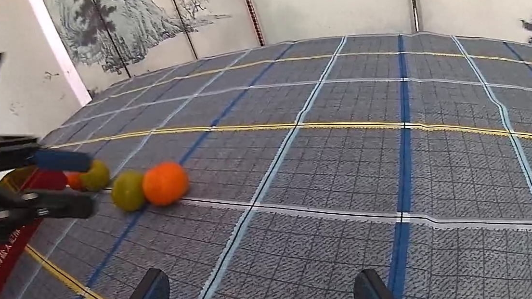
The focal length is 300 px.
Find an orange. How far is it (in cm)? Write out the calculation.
Location: (165, 183)
Edge pixels: (156, 165), (174, 202)
Size in the image = √((174 − 156)² + (202 − 165)²) = 41 px
Actual size ≈ 3.4 cm
Distance = focal length × actual size / size in the image = 300 × 3.4 / 41 = 24.9 cm
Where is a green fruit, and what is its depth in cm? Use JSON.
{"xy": [127, 196], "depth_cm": 23.8}
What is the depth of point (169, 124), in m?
0.384
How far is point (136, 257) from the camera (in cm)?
21.0
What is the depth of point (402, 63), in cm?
33.9
